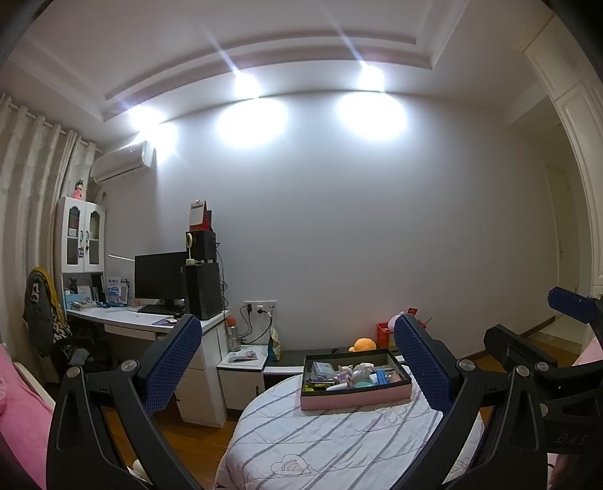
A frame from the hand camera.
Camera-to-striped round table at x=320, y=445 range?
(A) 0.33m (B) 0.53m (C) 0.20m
A

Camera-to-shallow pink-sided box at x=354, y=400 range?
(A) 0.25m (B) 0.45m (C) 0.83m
B

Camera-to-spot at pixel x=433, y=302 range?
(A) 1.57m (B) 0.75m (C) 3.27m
A

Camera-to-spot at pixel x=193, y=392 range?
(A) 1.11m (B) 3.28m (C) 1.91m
A

